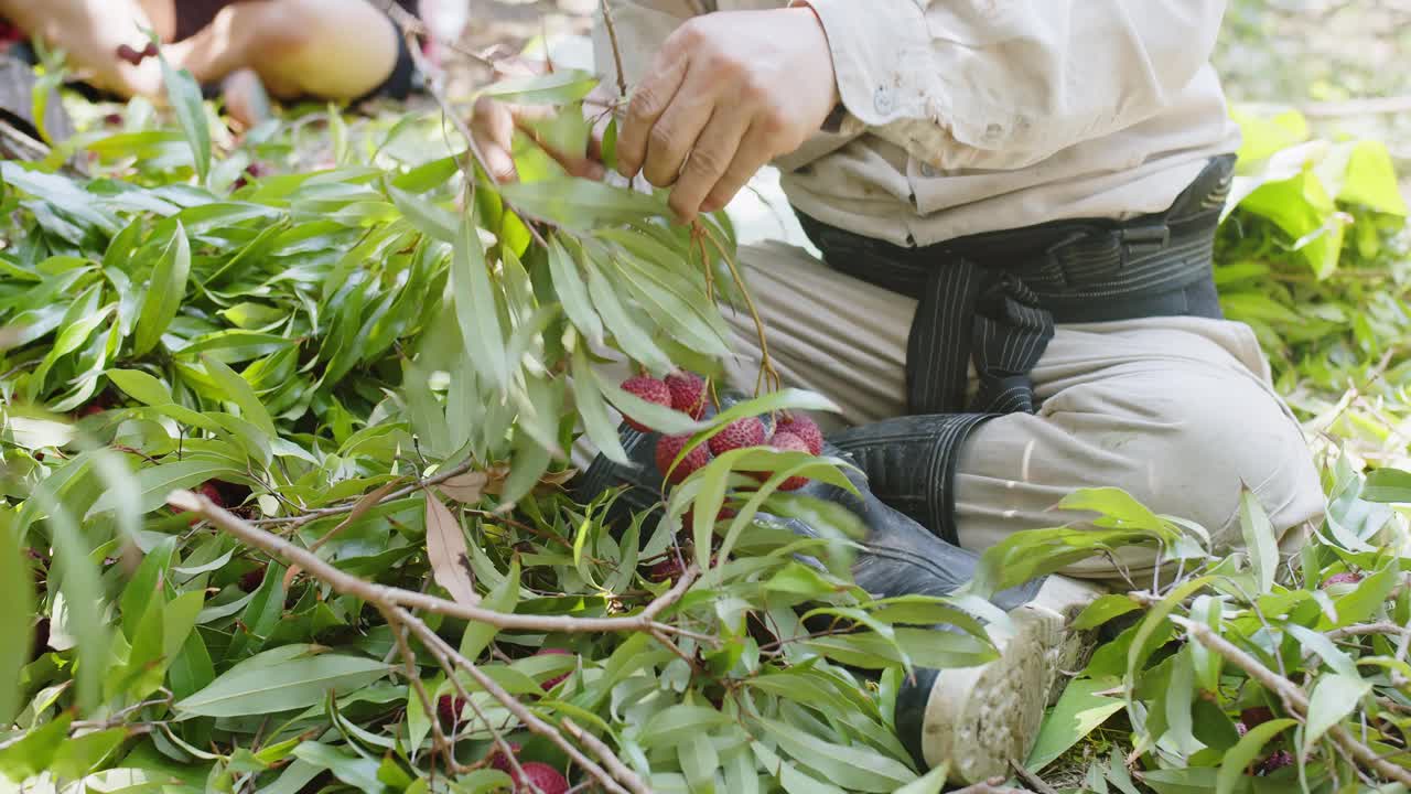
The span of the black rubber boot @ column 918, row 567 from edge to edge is 97 mm.
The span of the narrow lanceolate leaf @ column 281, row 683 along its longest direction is 98 mm.
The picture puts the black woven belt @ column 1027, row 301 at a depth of 1016 mm.
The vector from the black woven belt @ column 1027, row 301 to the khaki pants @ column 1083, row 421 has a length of 105 mm.
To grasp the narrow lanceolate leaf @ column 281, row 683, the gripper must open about 29 mm.
